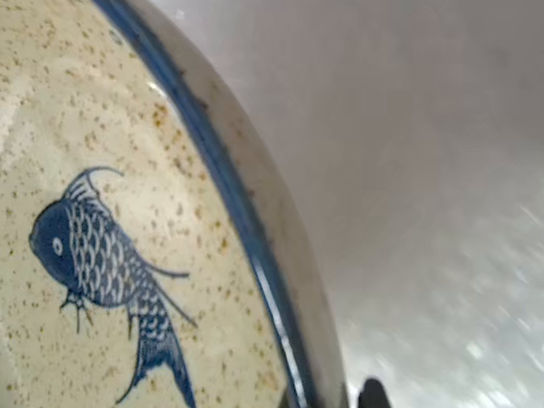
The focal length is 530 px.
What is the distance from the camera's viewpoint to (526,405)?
6.43 inches

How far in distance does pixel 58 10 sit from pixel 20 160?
0.052m

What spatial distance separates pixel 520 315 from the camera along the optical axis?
161 millimetres

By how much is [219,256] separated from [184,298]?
1.7 cm

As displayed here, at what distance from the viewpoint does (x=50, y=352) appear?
17.6 cm

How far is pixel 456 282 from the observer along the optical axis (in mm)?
173

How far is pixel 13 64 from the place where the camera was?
0.147 m

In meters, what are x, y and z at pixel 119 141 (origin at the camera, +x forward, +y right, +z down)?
(0.138, -0.037, -0.016)

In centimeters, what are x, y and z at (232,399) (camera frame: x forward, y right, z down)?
(12.9, -0.8, 3.9)

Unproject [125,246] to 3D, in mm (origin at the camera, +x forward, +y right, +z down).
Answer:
(145, -37, 9)

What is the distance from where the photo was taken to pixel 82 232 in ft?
0.510

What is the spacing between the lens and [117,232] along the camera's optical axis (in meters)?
0.147

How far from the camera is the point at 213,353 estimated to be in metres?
0.131

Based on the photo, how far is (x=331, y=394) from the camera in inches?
3.13

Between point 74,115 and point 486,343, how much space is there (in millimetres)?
136
